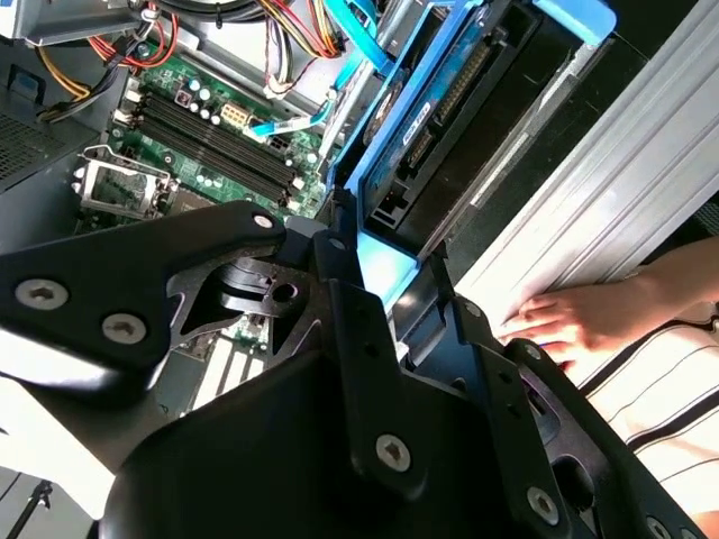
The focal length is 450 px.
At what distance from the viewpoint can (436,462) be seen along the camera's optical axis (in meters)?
0.074

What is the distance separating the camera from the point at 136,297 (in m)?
0.071

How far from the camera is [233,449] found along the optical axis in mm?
60

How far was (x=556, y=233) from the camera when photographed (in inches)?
17.15

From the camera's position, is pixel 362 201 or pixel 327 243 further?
pixel 362 201

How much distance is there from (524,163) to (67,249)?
8.00 inches

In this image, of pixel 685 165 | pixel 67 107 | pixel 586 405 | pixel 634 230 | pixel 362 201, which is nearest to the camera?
pixel 586 405

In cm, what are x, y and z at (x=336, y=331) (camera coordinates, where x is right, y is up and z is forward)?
(-0.4, -1.2, 8.2)

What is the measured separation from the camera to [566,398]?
10.7 centimetres

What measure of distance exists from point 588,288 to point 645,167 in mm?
130

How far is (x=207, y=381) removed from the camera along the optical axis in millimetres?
434

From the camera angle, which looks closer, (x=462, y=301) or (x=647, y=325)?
(x=462, y=301)

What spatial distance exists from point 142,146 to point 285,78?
138mm

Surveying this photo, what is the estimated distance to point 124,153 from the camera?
0.374 metres

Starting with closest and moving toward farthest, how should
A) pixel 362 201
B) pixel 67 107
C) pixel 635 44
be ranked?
pixel 362 201
pixel 635 44
pixel 67 107

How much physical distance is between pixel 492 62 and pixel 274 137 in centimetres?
26.4

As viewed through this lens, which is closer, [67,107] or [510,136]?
[510,136]

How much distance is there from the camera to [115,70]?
13.20 inches

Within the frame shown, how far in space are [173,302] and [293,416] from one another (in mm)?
37

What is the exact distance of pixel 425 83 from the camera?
137mm

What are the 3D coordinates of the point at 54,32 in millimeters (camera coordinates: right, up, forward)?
(-153, 119, 222)

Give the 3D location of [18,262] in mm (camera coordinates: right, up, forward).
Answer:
(-51, 1, 66)

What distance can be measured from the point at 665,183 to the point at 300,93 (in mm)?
340
